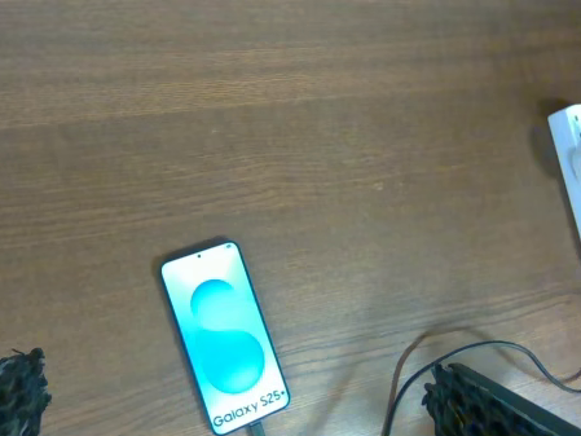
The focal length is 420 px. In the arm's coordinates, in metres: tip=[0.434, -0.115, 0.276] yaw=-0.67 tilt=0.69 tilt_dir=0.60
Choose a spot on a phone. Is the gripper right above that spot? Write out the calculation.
Phone: pixel (224, 339)
Spot straight below the gripper: (162, 334)
Gap right in the picture: about 0.052 m
Gap up in the picture: about -0.003 m
Picture right, in the arm's axes = (cos(yaw), sin(yaw)) = (cos(-0.67), sin(-0.67)) = (0.784, -0.621)
Picture up, in the arm's axes = (-sin(yaw), cos(yaw)) = (0.621, 0.784)
Move = gap right * picture right + gap up * picture up = 0.052 * (0.784, -0.621) + (-0.003) * (0.621, 0.784) = (0.039, -0.035) m
Target = tip + move = (0.434, -0.115) + (0.039, -0.035) = (0.473, -0.150) m
Distance to move = sqrt(0.039^2 + (-0.035)^2) = 0.052 m
Lined up (within 0.02 m)? 0.052 >= 0.02, so no
